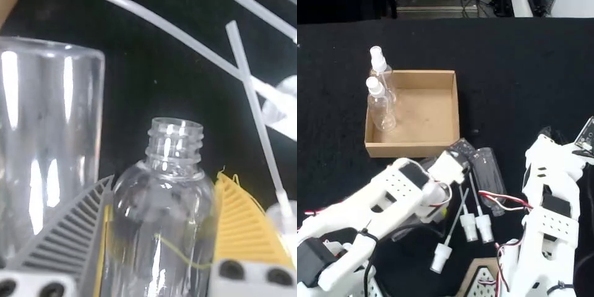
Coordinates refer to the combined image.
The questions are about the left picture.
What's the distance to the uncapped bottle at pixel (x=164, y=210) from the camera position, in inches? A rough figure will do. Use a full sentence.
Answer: From the viewpoint of this photo, the uncapped bottle at pixel (x=164, y=210) is 5 in away.
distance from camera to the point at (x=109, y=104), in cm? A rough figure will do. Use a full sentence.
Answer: The camera is separated from the point at (x=109, y=104) by 14 cm.
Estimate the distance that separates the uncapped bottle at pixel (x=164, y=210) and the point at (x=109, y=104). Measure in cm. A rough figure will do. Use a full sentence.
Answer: The straight-line distance between the uncapped bottle at pixel (x=164, y=210) and the point at (x=109, y=104) is 6 cm.
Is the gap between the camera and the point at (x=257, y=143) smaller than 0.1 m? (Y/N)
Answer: N
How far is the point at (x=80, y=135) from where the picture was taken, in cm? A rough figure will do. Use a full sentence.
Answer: The z-distance from the camera to the point at (x=80, y=135) is 14 cm.
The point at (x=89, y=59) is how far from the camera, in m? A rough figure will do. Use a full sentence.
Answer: Looking through the camera, the point at (x=89, y=59) is about 0.13 m away.
